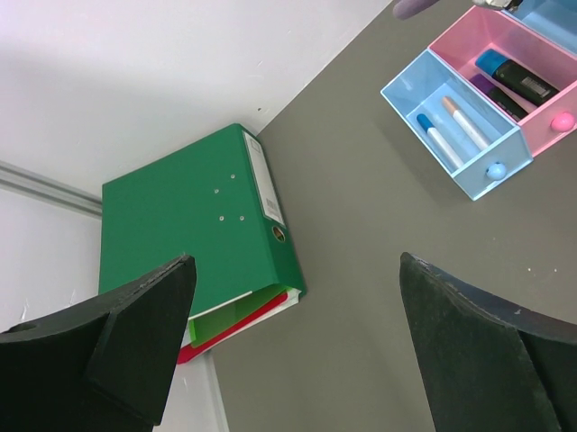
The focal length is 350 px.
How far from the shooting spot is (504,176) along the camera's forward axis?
36.3cm

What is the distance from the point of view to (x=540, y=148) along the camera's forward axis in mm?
375

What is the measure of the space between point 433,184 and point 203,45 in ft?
1.305

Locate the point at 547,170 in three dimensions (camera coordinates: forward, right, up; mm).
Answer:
(370, 271, 49)

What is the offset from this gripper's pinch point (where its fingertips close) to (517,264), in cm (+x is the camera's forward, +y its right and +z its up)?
(21.0, 23.0, -3.0)

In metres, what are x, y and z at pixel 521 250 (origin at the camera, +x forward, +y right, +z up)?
(0.361, 0.236, -0.035)

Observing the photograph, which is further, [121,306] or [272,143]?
[272,143]

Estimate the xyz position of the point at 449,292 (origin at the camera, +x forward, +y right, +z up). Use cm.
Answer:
(9.9, 4.4, -2.2)

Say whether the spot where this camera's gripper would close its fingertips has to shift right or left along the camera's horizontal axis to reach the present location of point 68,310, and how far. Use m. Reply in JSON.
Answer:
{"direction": "left", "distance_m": 0.058}

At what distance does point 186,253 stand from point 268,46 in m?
0.360

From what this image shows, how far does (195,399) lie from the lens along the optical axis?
584 mm

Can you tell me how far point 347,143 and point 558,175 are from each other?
0.916ft

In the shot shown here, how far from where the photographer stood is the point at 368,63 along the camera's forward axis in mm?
583

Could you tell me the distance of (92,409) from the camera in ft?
0.253

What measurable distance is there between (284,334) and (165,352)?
16.16 inches

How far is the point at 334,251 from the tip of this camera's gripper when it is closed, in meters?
0.359

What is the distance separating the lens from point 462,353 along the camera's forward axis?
9.1 centimetres

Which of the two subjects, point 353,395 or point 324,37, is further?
point 324,37

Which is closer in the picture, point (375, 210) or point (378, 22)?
point (375, 210)

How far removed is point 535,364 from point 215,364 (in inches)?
22.59

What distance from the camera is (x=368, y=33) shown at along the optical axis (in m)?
0.607

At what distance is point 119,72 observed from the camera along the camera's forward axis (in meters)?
0.523

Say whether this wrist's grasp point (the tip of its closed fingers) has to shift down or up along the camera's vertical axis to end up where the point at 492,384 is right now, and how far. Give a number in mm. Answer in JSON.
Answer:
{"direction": "down", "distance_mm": 18}

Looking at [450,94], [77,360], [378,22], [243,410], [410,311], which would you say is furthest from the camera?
[378,22]

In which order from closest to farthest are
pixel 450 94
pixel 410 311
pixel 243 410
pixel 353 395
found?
pixel 410 311 → pixel 353 395 → pixel 450 94 → pixel 243 410

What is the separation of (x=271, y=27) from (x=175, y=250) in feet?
1.254

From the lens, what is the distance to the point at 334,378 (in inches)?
17.31
